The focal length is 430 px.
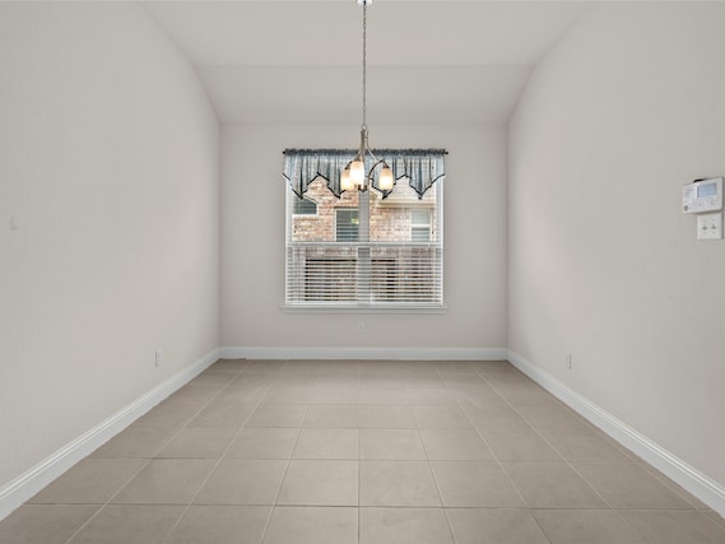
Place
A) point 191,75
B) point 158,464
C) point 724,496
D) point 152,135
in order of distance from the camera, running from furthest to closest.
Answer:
point 191,75 > point 152,135 > point 158,464 > point 724,496

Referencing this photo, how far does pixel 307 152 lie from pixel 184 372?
2.72 m

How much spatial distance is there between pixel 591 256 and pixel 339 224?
2.81m

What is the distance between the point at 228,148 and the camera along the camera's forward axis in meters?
5.03

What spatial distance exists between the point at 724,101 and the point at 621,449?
79.0 inches

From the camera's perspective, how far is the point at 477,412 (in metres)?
3.38

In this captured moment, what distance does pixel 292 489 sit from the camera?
86.0 inches

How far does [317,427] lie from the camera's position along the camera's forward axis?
3.03m

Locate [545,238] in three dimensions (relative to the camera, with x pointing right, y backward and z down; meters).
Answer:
(1.68, -4.00, -0.30)

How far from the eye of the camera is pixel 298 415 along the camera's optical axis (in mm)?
3253

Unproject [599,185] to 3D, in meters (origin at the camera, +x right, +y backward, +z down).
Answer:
(1.66, -3.06, -0.61)

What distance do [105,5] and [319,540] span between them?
10.8ft

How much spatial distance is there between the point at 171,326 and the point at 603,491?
332 cm

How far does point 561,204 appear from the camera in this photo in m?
3.67

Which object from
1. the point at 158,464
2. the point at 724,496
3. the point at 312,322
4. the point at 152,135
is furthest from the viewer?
the point at 312,322

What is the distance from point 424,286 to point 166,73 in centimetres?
337

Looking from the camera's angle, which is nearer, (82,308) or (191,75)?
(82,308)

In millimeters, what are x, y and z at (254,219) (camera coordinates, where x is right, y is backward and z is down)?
(-1267, -5049, -610)

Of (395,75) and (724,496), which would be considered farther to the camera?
(395,75)

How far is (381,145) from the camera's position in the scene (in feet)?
16.6

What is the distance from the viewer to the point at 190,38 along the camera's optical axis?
3777 millimetres

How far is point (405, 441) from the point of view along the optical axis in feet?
9.21

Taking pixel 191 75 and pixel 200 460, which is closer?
pixel 200 460
